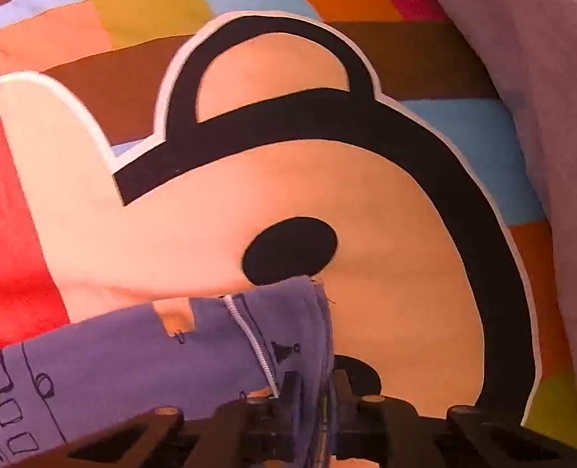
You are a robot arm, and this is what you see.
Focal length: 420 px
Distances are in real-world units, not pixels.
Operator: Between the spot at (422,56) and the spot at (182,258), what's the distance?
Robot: 18.5 cm.
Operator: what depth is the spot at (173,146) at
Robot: 19.8 cm.
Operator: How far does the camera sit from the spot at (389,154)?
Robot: 21.3 cm.
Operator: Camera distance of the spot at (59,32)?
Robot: 20.8 cm.
